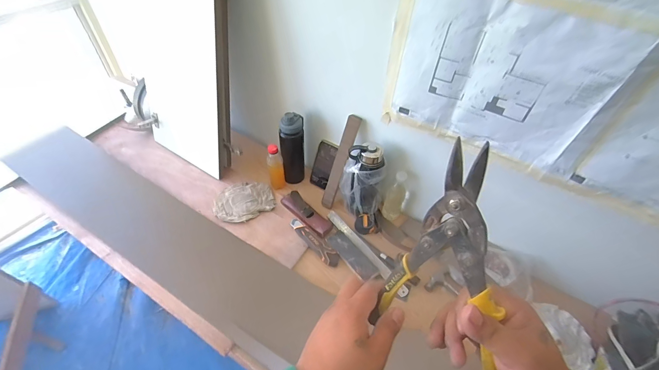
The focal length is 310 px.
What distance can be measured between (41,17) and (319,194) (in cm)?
156.0

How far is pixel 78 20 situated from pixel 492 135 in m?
1.872

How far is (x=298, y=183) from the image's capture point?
1.098 metres

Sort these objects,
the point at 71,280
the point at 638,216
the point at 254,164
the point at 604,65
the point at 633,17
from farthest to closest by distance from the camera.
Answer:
the point at 71,280
the point at 254,164
the point at 638,216
the point at 604,65
the point at 633,17

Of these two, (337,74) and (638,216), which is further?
(337,74)

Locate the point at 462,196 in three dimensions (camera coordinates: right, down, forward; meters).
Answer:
(0.116, 0.010, 0.268)

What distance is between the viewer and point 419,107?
72.5 cm

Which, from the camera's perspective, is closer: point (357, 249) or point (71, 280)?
point (357, 249)

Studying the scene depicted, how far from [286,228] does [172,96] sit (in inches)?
23.19

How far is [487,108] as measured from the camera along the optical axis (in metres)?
0.637

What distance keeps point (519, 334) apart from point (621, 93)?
462 mm

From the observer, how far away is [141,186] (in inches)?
40.50

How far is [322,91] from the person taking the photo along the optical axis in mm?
927

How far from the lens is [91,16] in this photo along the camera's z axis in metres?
1.412

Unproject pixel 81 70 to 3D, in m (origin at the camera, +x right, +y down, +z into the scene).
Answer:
(-1.268, -0.586, 1.572)

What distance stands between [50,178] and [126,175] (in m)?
0.224

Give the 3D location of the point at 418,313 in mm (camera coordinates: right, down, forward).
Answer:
(239, 342, 822)

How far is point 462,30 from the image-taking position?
0.583 meters

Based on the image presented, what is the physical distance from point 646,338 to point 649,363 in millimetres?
48

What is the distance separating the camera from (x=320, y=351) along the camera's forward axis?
0.297 metres

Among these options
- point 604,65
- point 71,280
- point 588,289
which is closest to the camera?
point 604,65

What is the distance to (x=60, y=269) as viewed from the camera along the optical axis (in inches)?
58.41

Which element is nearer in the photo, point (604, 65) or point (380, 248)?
point (604, 65)
